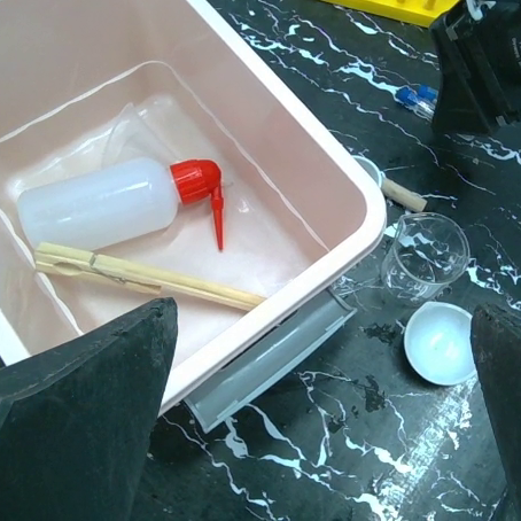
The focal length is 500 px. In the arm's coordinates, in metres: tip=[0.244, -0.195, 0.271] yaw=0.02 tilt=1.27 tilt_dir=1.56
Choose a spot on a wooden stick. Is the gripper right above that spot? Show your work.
Wooden stick: pixel (65, 262)
Where the gripper would land: (290, 399)
Error right in the image ~ -0.165 m
Error up in the image ~ 0.087 m
Image right, in the arm's axes = (cos(yaw), sin(yaw)) = (cos(0.02), sin(0.02)) = (1.000, 0.020)
Image up, in the arm's axes = (-sin(yaw), cos(yaw)) = (-0.020, 1.000)
Move = error right * image right + error up * image up = -0.165 * (1.000, 0.020) + 0.087 * (-0.020, 1.000) = (-0.167, 0.084) m
Target = tip + move = (0.244, -0.195) + (-0.167, 0.084) = (0.077, -0.111) m
Length of the move = sqrt((-0.167)**2 + 0.084**2) = 0.187 m
Lined up (within 0.02 m)? 0.187 >= 0.02, so no
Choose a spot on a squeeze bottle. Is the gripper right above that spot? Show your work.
Squeeze bottle: pixel (86, 211)
Where the gripper would land: (290, 399)
Error right in the image ~ -0.157 m
Error up in the image ~ 0.126 m
Image right, in the arm's axes = (cos(yaw), sin(yaw)) = (cos(0.02), sin(0.02)) = (1.000, 0.020)
Image up, in the arm's axes = (-sin(yaw), cos(yaw)) = (-0.020, 1.000)
Move = error right * image right + error up * image up = -0.157 * (1.000, 0.020) + 0.126 * (-0.020, 1.000) = (-0.160, 0.123) m
Target = tip + move = (0.244, -0.195) + (-0.160, 0.123) = (0.084, -0.072) m
Length of the move = sqrt((-0.160)**2 + 0.123**2) = 0.202 m
Lined up (within 0.02 m)? 0.202 >= 0.02, so no
